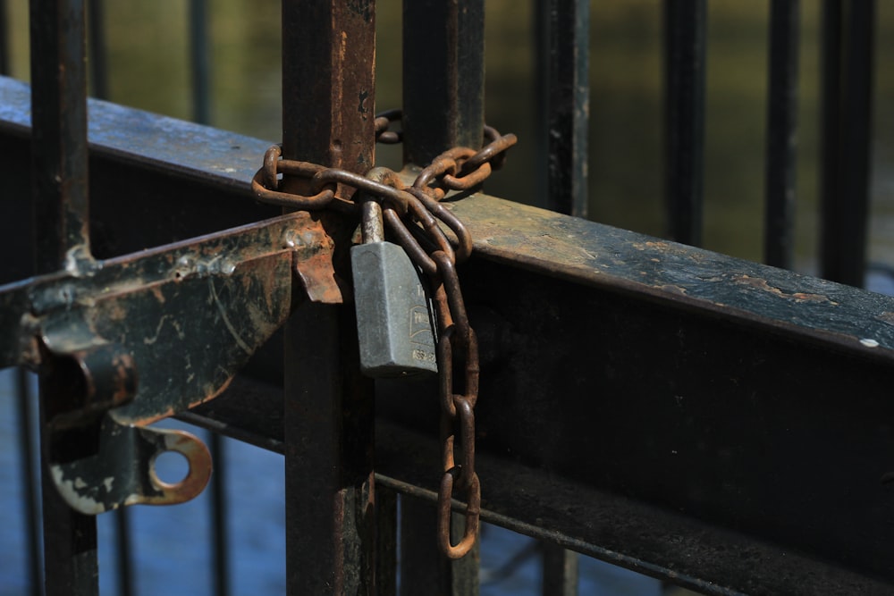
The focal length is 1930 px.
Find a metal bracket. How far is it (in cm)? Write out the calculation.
Pixel: (130, 469)
Opposite edges: (55, 483), (209, 457)
Size in the image = sqrt((209 - 55)^2 + (483 - 457)^2) = 156 px
Physical size: about 6.8 cm
Distance = focal length * physical size / size in the image = 1930 * 6.8 / 156 = 84.1 cm
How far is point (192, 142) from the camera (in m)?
1.089
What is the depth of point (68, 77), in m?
0.795
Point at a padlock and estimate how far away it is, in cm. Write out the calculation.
Pixel: (390, 306)
Opposite edges: (366, 202), (404, 375)
Size in the image = sqrt((404 - 366)^2 + (375 - 202)^2) = 177 px
Physical size: about 8.4 cm
Distance = focal length * physical size / size in the image = 1930 * 8.4 / 177 = 91.6 cm
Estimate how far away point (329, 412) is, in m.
0.955
